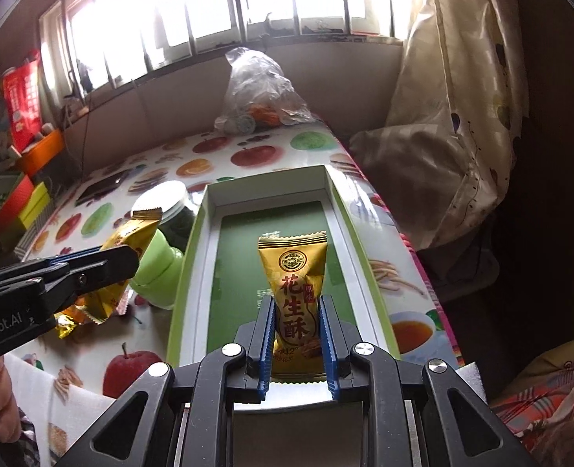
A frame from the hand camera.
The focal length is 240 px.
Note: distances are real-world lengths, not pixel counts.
Point (356, 338) and point (466, 69) are 59 cm apart.
The camera's distance to point (144, 321) comes out to 20 cm.
In this photo, of point (466, 69) and point (356, 338), the more distant one is point (466, 69).
Point (481, 264) has a depth from the camera of 49 cm.
From the lens, point (437, 224) is about 47 cm away.
Point (413, 170) has a depth from the camera of 50 cm.
Measured in 3D, the distance from point (413, 170) to point (437, 224) is 14 cm.
The range from the camera to point (226, 135) is 53 cm.
